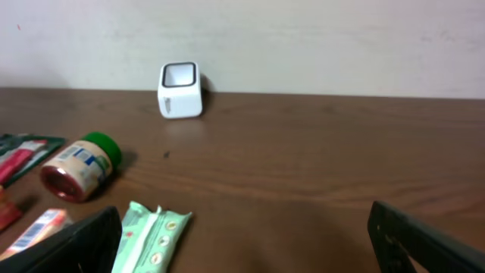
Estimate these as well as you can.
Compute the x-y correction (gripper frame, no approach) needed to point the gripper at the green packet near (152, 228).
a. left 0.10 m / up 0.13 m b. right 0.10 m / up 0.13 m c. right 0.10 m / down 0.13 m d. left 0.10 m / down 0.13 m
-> d. left 0.10 m / down 0.13 m
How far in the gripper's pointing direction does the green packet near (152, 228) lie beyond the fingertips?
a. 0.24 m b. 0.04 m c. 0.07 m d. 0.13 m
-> d. 0.13 m
